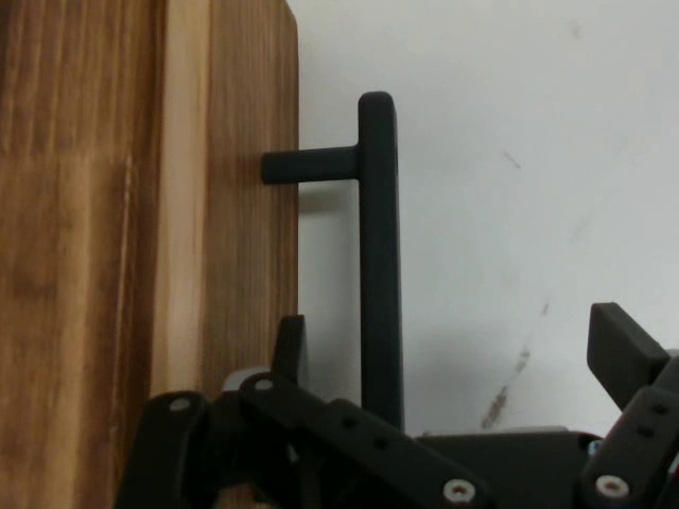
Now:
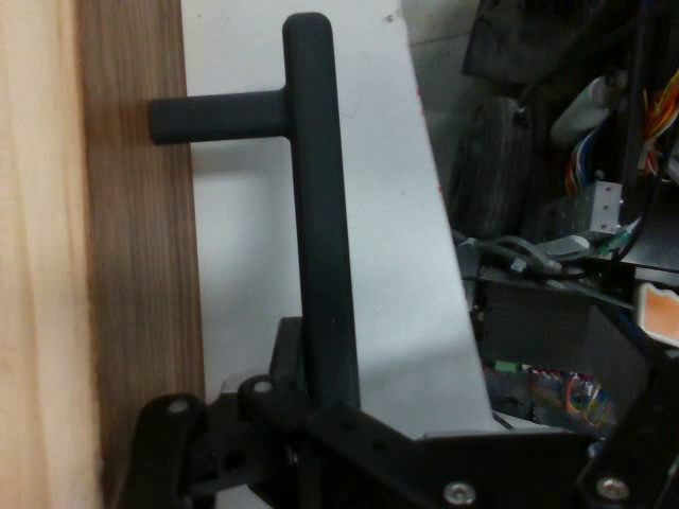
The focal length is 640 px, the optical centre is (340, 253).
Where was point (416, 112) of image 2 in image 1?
out of view
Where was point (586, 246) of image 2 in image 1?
out of view
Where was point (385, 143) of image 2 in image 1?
out of view
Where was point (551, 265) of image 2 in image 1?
out of view
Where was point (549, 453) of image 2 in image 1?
on the gripper
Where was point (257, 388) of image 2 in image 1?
on the gripper
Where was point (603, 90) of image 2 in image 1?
out of view
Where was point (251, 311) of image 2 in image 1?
out of view
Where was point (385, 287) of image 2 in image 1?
out of view
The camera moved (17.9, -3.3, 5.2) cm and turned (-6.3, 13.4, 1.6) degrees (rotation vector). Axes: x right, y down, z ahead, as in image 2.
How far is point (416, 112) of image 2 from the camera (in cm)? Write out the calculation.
Match in image 1: out of view, so can't triangulate
Estimated depth ≈ 25.2 cm
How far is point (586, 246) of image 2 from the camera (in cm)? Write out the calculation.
Match in image 1: out of view, so can't triangulate
Estimated depth ≈ 53.5 cm
